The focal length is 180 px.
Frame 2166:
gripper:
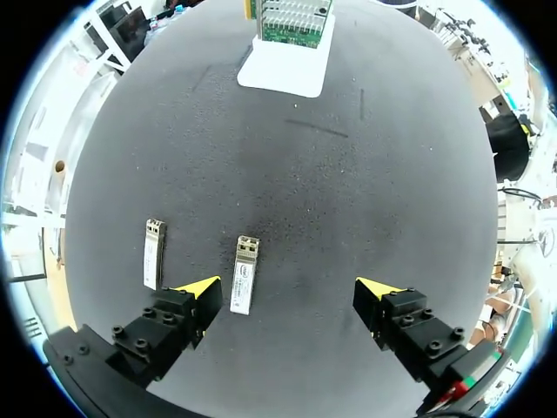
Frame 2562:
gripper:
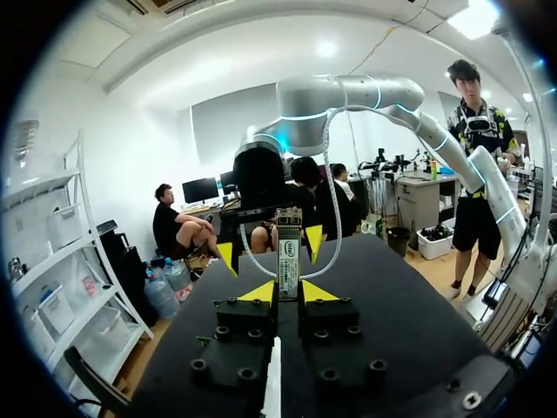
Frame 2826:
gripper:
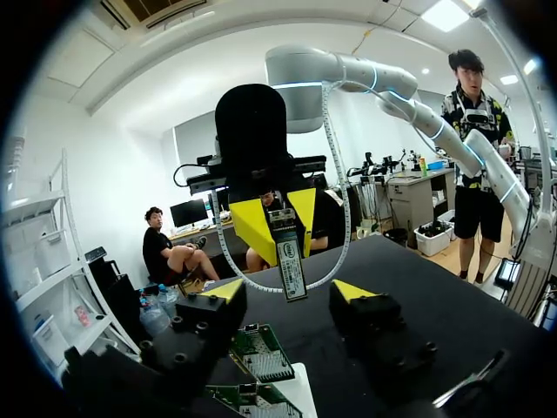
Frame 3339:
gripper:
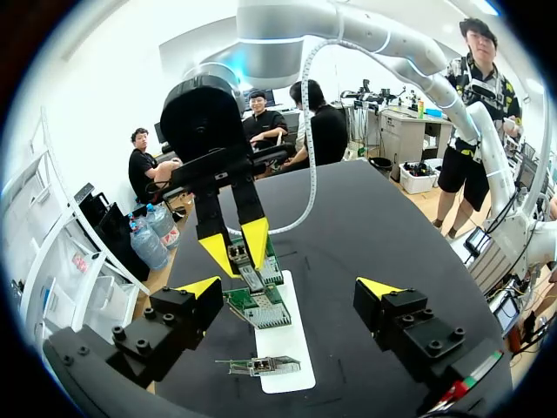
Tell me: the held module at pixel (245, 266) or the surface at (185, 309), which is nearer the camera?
Pretty sure it's the surface at (185, 309).
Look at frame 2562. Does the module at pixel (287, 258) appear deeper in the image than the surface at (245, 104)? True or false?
False
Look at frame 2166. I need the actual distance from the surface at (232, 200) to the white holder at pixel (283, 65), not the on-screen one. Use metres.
About 0.143m, straight-line.
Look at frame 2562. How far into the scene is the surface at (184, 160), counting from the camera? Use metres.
The camera is 2.841m from the surface at (184, 160).
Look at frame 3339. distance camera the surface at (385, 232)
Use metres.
The surface at (385, 232) sits about 0.382m away.
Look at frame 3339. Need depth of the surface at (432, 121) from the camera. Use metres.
Approximately 1.368m.
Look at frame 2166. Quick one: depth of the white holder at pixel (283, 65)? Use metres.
Somewhere near 0.140m.
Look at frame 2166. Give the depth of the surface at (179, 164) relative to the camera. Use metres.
Looks like 0.128m.
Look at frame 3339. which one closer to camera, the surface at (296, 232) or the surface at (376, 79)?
the surface at (296, 232)
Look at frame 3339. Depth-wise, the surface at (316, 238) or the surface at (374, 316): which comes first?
That's the surface at (374, 316).
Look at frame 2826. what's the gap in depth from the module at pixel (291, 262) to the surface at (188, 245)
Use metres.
1.660m behind.
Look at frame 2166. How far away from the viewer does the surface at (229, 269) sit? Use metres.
It's roughly 0.125m from the lens.
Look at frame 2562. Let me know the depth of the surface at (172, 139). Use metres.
I'd estimate 2.602m.
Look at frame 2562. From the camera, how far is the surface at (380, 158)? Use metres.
2.077m from the camera.
